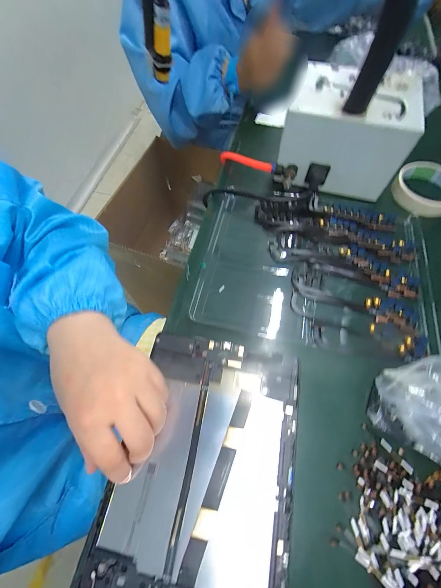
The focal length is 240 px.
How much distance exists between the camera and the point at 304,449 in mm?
231

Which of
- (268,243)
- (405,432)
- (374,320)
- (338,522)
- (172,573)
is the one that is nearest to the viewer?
(172,573)

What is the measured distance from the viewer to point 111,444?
0.18 m

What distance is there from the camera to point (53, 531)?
308 mm

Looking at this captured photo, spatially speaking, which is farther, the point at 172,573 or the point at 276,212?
the point at 276,212

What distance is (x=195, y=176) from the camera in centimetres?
79.7

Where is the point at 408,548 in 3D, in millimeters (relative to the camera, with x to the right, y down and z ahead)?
(151, 205, 195)

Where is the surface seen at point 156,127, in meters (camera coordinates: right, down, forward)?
(-0.448, -1.158, 1.678)

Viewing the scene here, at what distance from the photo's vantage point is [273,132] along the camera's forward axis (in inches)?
18.23

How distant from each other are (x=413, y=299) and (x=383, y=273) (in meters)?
0.04

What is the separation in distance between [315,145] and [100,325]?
0.34 metres

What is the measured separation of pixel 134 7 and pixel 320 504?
79.0cm

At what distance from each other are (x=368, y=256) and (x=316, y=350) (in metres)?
0.15

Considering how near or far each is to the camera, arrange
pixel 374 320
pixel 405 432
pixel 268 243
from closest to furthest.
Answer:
pixel 405 432, pixel 374 320, pixel 268 243

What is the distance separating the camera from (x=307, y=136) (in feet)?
1.01

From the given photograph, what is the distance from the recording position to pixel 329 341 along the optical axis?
27.4 cm

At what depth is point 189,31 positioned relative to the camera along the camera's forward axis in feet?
1.57

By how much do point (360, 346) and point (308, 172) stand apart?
0.831ft

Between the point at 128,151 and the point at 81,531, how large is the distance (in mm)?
1757

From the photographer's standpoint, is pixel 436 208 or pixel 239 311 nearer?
pixel 239 311

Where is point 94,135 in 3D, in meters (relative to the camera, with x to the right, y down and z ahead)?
(-0.468, -0.587, 0.894)

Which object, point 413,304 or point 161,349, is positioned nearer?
point 161,349

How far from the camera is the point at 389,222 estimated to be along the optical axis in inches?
13.27
